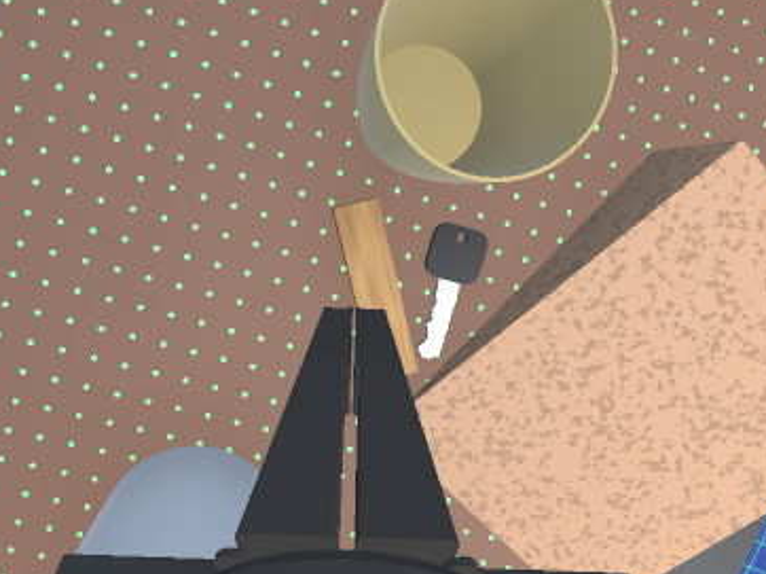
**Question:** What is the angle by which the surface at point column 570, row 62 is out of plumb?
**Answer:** 2°.

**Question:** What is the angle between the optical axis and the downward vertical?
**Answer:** 13°.

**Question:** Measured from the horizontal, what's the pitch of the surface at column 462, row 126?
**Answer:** 0°.

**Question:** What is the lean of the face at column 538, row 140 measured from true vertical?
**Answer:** 2°.

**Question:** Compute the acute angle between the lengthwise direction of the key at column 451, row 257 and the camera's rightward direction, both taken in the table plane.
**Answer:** 74°.

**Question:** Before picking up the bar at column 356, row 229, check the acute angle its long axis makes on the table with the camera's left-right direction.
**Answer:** 77°.

